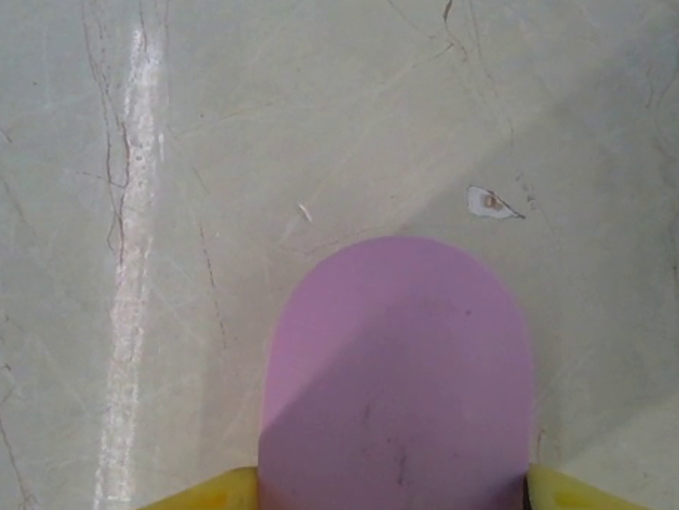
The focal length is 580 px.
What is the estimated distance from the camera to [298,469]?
8.3 centimetres

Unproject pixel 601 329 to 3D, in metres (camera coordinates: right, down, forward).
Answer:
(0.050, 0.014, 0.107)

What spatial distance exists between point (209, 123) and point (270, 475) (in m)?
0.067

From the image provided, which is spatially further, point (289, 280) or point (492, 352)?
point (289, 280)

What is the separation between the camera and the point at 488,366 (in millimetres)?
84

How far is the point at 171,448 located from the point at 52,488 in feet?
0.076

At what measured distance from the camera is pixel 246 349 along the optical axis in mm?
110

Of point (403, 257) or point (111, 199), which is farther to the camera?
point (111, 199)

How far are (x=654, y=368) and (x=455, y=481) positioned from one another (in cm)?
5.1

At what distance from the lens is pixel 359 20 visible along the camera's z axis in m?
0.116

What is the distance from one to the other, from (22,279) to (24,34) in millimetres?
48

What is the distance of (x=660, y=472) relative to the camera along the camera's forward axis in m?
0.104

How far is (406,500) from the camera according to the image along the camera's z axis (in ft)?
0.265

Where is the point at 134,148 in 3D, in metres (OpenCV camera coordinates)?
(-0.039, -0.020, 0.115)

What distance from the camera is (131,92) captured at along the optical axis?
117mm

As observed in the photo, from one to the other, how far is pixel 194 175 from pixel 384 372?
0.056 metres

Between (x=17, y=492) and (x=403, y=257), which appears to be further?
(x=17, y=492)

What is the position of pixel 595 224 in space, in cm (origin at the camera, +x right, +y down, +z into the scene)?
(4.9, -0.6, 10.9)

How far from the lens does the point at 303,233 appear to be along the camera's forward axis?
0.112 meters

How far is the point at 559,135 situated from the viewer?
11.1cm
